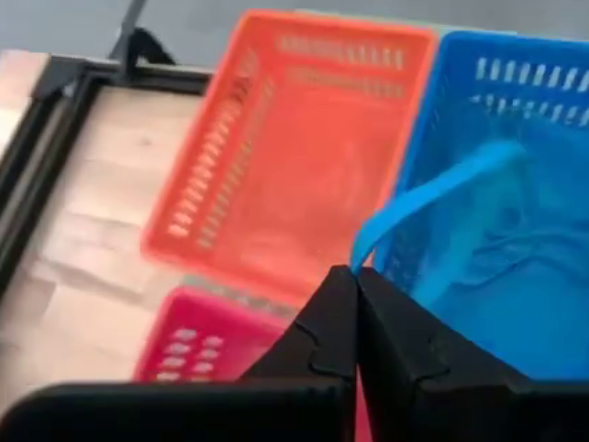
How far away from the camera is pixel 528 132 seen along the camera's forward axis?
242 millimetres

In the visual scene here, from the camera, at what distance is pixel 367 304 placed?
84 millimetres

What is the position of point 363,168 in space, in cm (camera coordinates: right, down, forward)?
(4.2, -3.2, 26.8)

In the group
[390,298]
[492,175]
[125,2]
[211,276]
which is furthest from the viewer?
[125,2]

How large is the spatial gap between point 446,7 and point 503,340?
1.471 meters

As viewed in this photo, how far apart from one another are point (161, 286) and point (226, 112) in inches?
9.87

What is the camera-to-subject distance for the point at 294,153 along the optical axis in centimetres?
28.4

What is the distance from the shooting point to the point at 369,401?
8.9cm

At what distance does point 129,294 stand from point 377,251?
0.339 meters

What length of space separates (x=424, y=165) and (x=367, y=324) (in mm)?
155

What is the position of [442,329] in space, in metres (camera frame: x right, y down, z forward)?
(0.024, 0.018, 0.073)

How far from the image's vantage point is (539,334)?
214 millimetres

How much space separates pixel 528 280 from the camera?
0.222 metres

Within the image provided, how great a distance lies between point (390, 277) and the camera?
0.677 ft

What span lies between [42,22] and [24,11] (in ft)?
0.466

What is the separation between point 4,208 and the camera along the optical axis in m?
0.533

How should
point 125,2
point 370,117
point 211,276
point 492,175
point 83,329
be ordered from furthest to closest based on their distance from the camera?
point 125,2, point 83,329, point 370,117, point 492,175, point 211,276

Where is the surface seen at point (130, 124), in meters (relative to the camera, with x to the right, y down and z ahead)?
(-0.192, -0.115, 0.538)

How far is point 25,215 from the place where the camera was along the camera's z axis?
517 millimetres

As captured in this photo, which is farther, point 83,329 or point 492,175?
point 83,329

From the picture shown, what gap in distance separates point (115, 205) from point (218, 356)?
313 mm

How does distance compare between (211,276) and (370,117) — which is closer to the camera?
(211,276)

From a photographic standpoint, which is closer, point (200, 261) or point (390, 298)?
point (390, 298)
